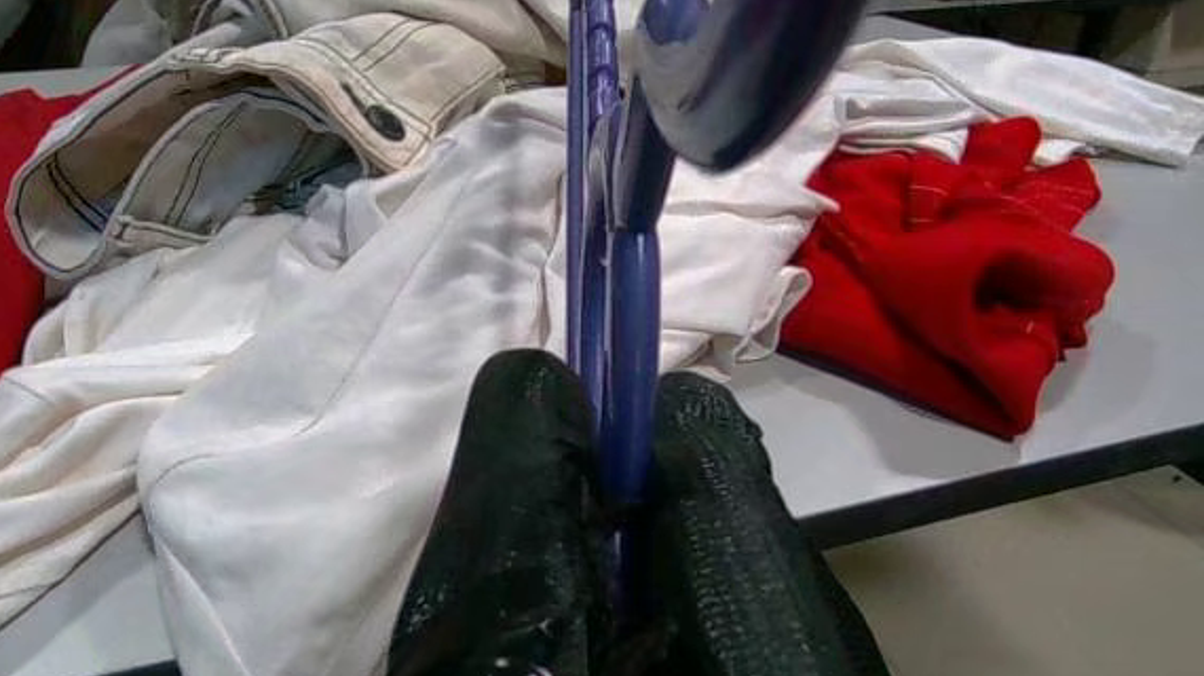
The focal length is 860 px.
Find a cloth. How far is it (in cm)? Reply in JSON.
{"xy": [957, 286], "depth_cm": 28.1}
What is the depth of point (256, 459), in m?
0.22
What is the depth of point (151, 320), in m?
0.29
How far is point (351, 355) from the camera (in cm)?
24.8
